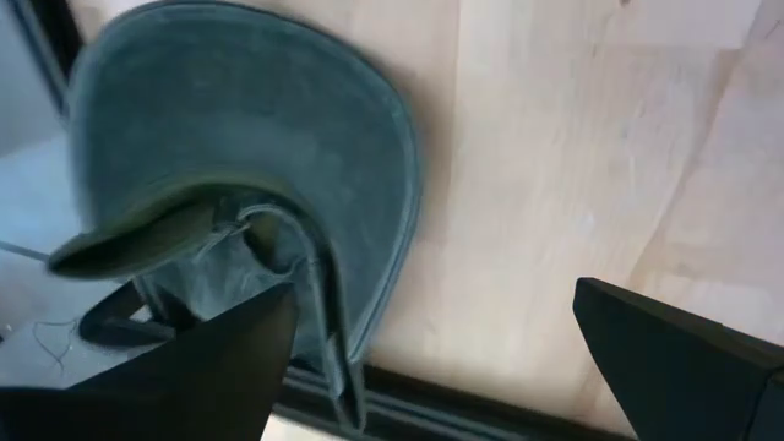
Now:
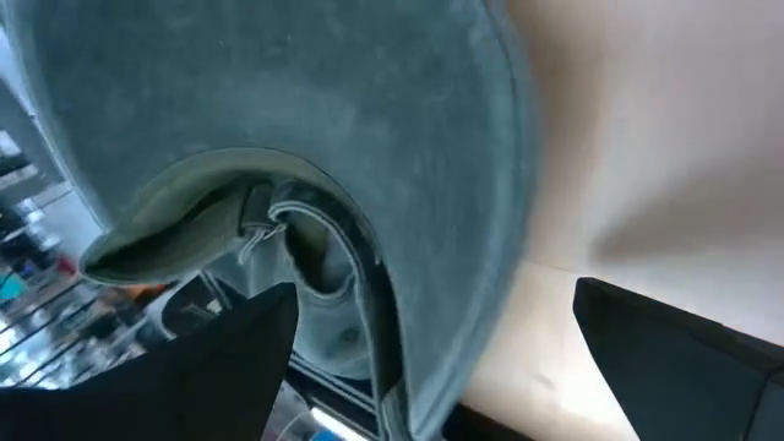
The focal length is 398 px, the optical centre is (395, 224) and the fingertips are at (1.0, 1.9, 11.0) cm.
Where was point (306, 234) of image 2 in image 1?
[259, 235]
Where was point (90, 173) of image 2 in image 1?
[94, 180]
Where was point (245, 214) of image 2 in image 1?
[218, 216]
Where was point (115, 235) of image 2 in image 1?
[96, 233]
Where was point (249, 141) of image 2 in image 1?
[231, 162]
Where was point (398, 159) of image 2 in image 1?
[343, 172]
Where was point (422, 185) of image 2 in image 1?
[359, 191]
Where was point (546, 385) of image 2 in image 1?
[432, 331]
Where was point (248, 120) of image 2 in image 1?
[234, 148]
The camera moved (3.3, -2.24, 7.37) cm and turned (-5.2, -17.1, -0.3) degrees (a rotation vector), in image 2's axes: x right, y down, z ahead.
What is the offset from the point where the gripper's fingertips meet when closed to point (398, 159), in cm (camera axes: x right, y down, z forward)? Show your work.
Same point in image 1: (343, 172)
Lens distortion: small
Without the rotation = (343, 172) rotated by (5.2, 17.1, 0.3) degrees = (463, 134)
Parallax in x = 463 - 398 = 65 px
Pixels from centre = 463 - 395 = 68 px
Depth = (focal length · move right - pixels from centre · move ahead) / parallax = (398 · 3.3 - 68 · 7.37) / 65 = (1313.4 - 501.16) / 65 = 812.24 / 65 = 12.5 cm
Right of the camera = (x - centre x) · depth / focal length = (398 - 395) · 12.5 / 398 = 0.1 cm
Down from the camera = (y - centre y) · depth / focal length = (159 - 224) · 12.5 / 398 = -2.0 cm
From the fingertips = (right, down, depth) - fingertips = (0.1, -2.0, 12.5) - (1.0, 1.9, 11.0) = (-0.9, -3.9, 1.5) cm
Would the fingertips close on that exact spot? no
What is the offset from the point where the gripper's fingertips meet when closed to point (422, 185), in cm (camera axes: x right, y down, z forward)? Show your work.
Same point in image 1: (359, 191)
Lens distortion: small
Without the rotation = (359, 191) rotated by (5.2, 17.1, 0.3) degrees = (480, 153)
Parallax in x = 480 - 422 = 58 px
Pixels from centre = 480 - 395 = 85 px
Depth = (focal length · move right - pixels from centre · move ahead) / parallax = (398 · 3.3 - 85 · 7.37) / 58 = (1313.4 - 626.45) / 58 = 686.95 / 58 = 11.8 cm
Right of the camera = (x - centre x) · depth / focal length = (422 - 395) · 11.8 / 398 = 0.8 cm
Down from the camera = (y - centre y) · depth / focal length = (185 - 224) · 11.8 / 398 = -1.2 cm
From the fingertips = (right, down, depth) - fingertips = (0.8, -1.2, 11.8) - (1.0, 1.9, 11.0) = (-0.2, -3.1, 0.8) cm
Would the fingertips close on that exact spot? no
